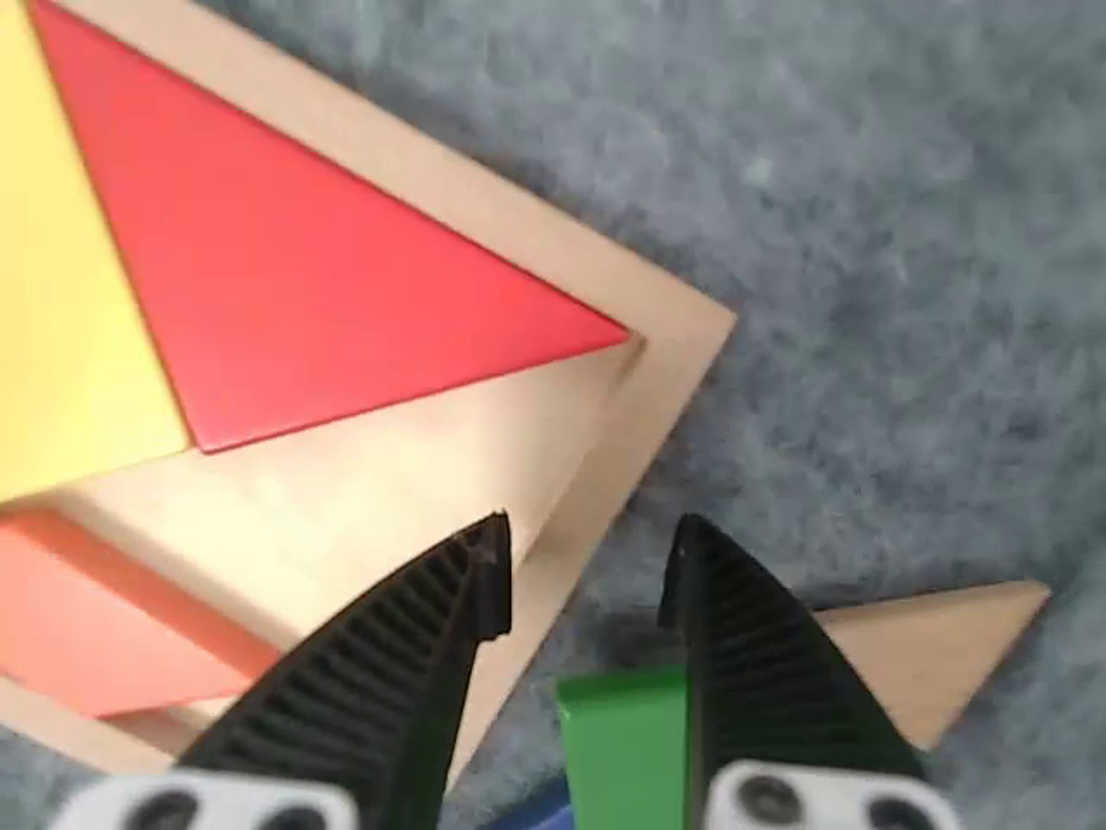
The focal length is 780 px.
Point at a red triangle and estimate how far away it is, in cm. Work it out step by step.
Location: (305, 301)
Endpoints: (189, 418), (332, 164)
Size in pixels = √((332 − 189)² + (418 − 164)²) = 291 px
Actual size ≈ 4.6 cm
Distance = focal length × actual size ÷ size in pixels = 780 × 4.6 ÷ 291 = 12.3 cm
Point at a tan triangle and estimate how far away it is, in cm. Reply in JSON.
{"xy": [923, 652], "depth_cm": 13.7}
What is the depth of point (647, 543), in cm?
13.9
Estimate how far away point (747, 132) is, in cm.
12.0
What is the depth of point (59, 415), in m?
0.126
